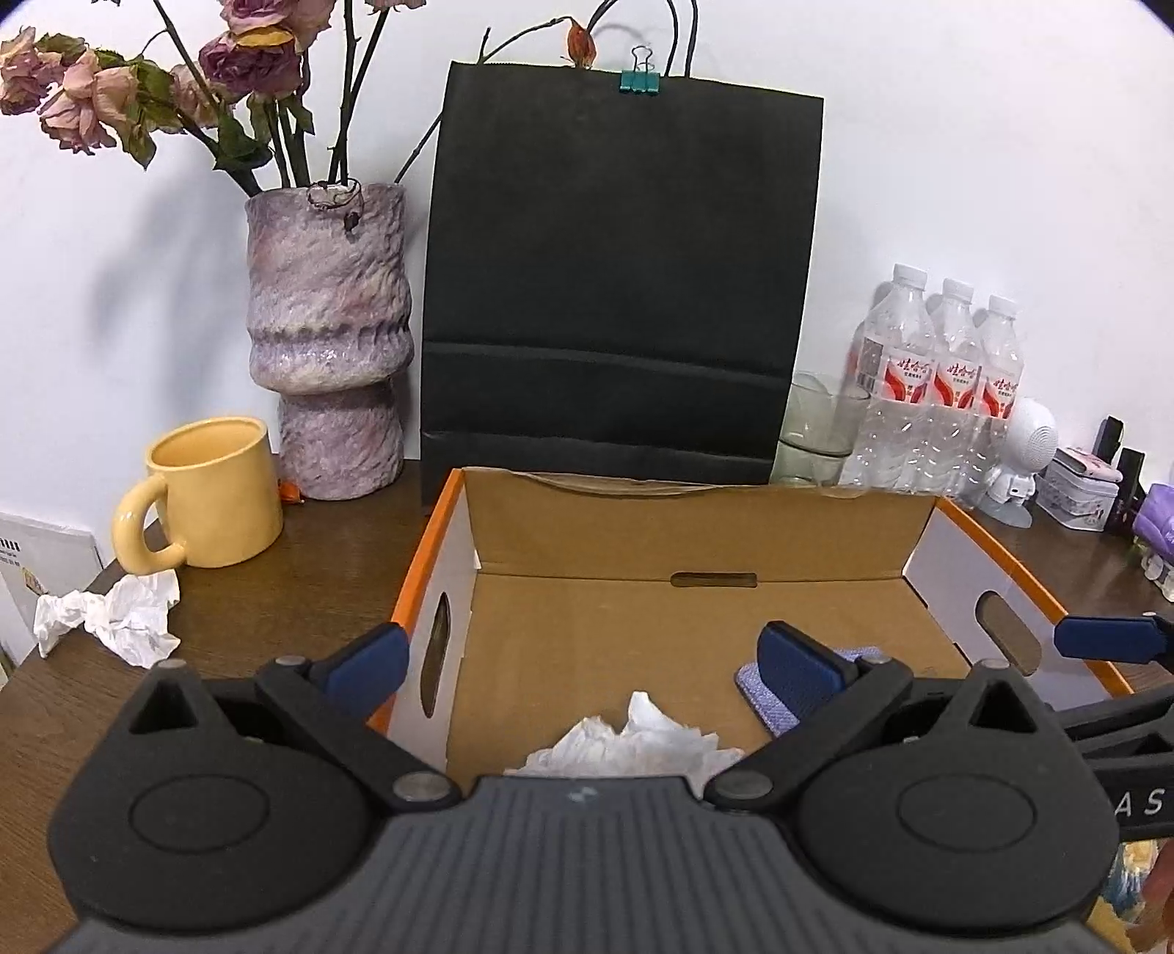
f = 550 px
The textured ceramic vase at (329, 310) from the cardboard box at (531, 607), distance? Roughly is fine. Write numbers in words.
two hundred thirty-four millimetres

